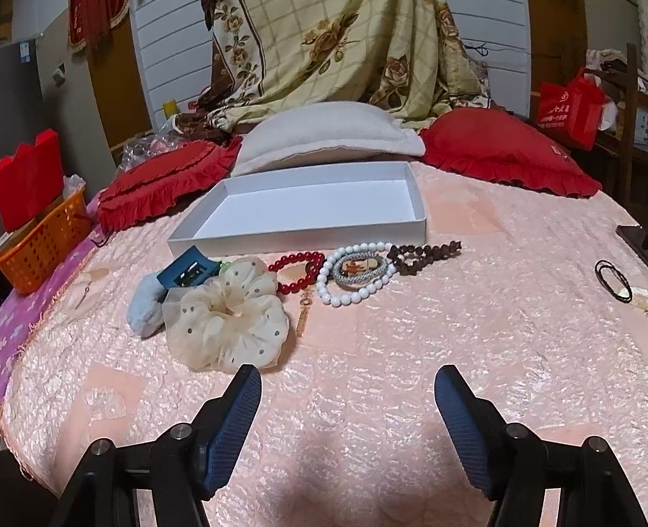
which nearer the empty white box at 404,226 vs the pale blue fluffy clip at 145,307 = pale blue fluffy clip
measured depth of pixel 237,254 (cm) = 37.3
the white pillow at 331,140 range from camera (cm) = 53.8
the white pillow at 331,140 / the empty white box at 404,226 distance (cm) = 29.9
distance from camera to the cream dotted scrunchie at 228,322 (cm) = 24.2
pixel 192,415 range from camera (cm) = 19.9
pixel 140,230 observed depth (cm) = 51.0
